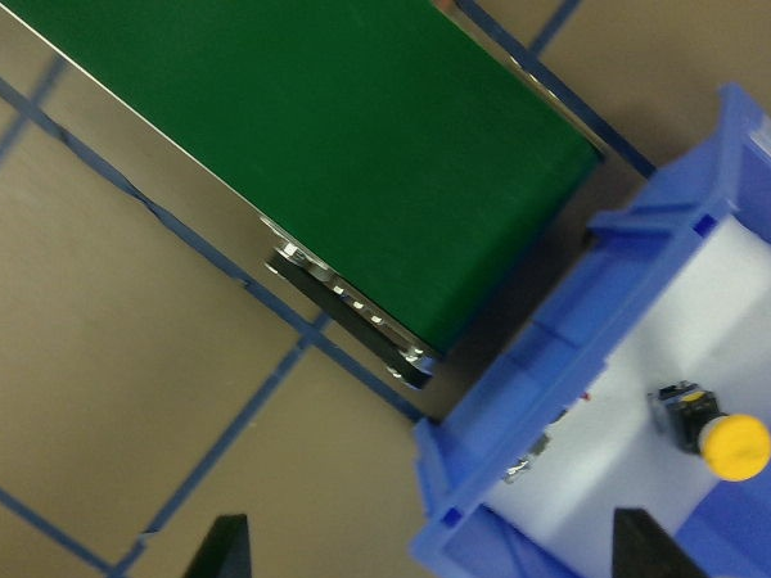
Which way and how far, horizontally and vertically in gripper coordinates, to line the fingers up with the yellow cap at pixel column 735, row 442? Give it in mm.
right: 205mm, down: 48mm
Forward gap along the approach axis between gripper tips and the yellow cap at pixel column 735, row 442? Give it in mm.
204mm
